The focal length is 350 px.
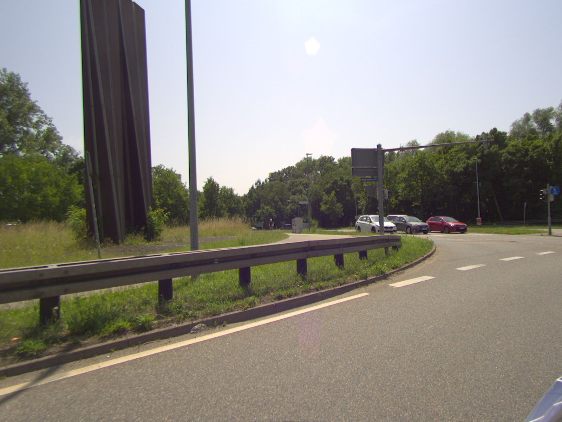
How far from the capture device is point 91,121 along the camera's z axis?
1566cm

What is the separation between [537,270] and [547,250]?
599 centimetres

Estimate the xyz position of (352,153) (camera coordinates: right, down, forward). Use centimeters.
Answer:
(439, -339, 2137)

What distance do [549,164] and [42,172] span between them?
64.0m

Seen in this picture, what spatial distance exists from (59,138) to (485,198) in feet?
233

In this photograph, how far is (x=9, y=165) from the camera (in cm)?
4386

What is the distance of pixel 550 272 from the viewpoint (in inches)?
316

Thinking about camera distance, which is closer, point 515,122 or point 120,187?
point 120,187

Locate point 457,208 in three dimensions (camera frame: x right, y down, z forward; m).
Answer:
(30.88, -0.40, 60.45)

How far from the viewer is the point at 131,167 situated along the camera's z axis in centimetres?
1756

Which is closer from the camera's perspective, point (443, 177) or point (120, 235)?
point (120, 235)

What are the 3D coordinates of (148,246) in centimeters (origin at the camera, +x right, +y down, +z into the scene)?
(-546, 141, 1455)

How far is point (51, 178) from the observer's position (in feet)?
155

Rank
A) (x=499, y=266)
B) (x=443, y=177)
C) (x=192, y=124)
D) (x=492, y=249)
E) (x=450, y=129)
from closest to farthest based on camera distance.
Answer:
(x=192, y=124)
(x=499, y=266)
(x=492, y=249)
(x=443, y=177)
(x=450, y=129)

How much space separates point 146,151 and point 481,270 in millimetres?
15710

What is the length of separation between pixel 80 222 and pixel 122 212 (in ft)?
6.66

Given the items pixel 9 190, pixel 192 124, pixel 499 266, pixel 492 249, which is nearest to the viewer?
pixel 192 124

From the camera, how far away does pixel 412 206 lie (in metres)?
62.0

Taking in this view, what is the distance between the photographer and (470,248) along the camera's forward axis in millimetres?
13401

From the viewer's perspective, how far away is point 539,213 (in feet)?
145

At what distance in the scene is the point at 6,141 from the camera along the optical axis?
55.8 m

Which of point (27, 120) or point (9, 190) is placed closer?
point (9, 190)

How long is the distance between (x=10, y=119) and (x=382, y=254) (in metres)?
70.9
